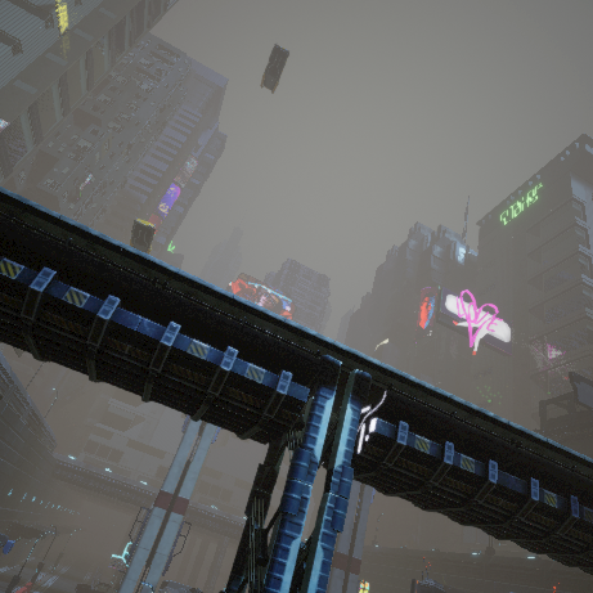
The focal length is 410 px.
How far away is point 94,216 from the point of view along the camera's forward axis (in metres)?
68.4

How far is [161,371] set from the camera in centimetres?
874

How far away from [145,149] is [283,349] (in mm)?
79274

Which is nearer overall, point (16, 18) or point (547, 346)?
point (16, 18)

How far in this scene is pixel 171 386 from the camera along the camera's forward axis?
8.91 meters

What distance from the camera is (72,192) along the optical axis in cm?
6060

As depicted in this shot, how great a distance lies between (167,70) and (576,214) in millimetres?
76555

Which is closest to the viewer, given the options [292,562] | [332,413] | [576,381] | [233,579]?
[292,562]

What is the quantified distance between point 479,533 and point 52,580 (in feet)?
179

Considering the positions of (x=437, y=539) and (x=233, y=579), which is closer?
(x=233, y=579)

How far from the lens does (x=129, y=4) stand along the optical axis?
58539 millimetres

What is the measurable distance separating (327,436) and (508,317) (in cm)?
6911

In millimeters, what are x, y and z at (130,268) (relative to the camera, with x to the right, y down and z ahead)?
(-3717, -576, 9205)

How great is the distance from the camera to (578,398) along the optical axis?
31.2 metres

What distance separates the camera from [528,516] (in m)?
10.3

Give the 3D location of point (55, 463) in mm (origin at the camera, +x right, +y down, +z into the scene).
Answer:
(-29010, 20317, 47231)

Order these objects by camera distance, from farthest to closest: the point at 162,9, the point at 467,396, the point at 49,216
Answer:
the point at 467,396 → the point at 162,9 → the point at 49,216

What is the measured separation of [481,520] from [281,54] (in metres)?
42.8

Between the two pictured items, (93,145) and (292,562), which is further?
(93,145)

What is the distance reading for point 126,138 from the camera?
7002cm

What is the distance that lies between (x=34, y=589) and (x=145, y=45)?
8750cm

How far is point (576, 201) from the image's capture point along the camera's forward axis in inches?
2766

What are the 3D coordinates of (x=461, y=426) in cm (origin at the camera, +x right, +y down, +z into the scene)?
(411, 330, 1012)
